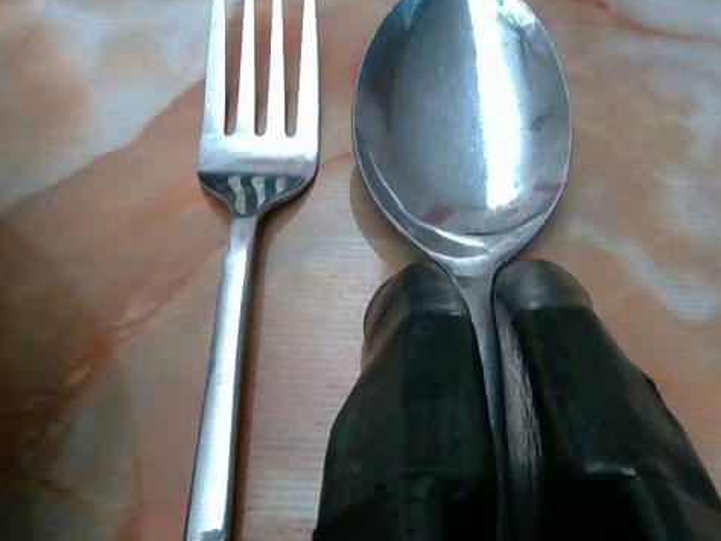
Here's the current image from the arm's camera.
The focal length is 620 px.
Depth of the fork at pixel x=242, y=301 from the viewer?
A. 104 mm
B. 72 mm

A.

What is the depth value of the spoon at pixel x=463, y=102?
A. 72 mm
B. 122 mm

B.

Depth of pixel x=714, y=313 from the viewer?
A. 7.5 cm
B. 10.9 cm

B.

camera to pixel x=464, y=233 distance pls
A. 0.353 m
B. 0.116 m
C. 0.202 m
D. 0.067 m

B.

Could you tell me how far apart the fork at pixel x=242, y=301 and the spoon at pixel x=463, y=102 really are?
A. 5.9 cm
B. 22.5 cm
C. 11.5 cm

A.

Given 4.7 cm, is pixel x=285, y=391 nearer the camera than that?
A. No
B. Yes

A.

